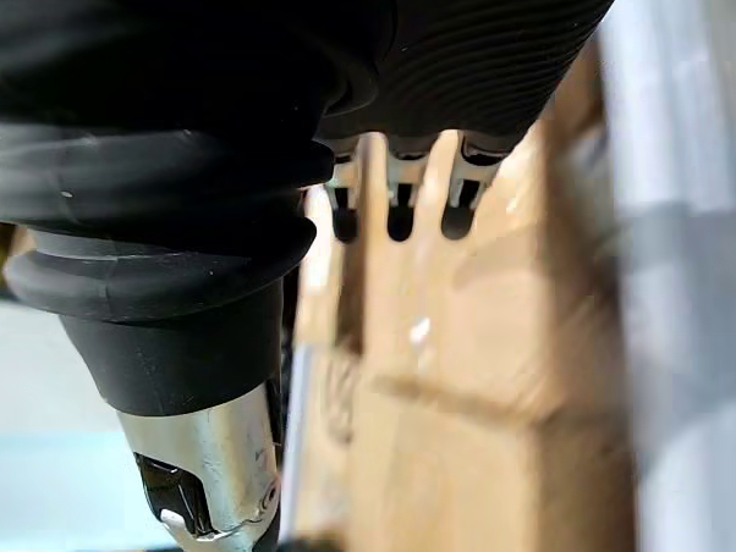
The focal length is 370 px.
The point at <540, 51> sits 3 inches from the camera.
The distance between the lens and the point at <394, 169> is 6 inches.
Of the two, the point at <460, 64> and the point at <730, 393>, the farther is the point at <730, 393>.
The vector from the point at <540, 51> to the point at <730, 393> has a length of 7 inches.
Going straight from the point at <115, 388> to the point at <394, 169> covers 5 inches.
